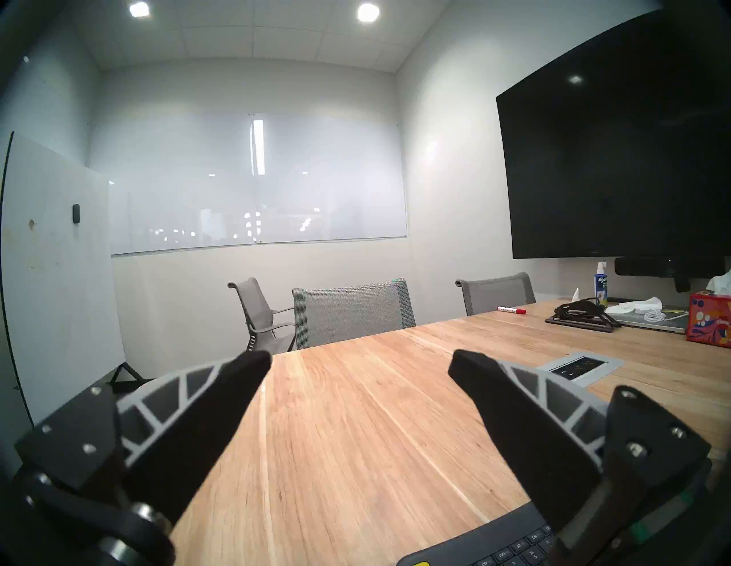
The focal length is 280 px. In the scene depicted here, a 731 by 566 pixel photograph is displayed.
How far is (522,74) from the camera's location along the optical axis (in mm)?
1406

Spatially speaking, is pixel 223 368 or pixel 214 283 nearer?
pixel 223 368

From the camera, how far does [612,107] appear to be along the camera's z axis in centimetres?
88.2

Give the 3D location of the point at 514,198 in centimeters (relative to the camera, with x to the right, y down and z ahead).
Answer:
(83.9, -45.5, 147.6)

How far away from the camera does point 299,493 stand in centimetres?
28.5

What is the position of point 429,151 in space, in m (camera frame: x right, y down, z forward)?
(0.591, -1.161, 2.415)

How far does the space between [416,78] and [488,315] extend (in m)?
2.477

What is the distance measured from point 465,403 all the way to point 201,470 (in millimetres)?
467

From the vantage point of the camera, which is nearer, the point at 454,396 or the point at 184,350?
the point at 454,396

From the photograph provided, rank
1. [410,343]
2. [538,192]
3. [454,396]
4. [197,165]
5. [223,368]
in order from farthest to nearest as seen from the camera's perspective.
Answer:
[197,165] > [538,192] > [410,343] > [454,396] > [223,368]

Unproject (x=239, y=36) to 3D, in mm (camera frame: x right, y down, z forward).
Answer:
(-1085, -2137, 2025)

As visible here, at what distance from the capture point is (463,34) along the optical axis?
1779 mm

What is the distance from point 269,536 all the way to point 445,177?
2440 millimetres

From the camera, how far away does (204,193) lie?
2318 millimetres

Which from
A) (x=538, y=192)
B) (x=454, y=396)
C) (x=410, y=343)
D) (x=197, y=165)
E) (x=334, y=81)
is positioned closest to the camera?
(x=454, y=396)

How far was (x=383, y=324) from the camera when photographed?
105.7 centimetres

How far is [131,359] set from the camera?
215.2 centimetres

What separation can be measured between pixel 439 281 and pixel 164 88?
3123 mm

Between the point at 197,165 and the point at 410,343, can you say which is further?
the point at 197,165

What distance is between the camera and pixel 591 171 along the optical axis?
104.8 centimetres

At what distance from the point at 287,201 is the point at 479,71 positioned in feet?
6.128

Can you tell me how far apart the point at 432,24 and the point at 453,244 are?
6.436 ft

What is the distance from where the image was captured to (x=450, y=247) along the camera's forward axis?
2297 mm
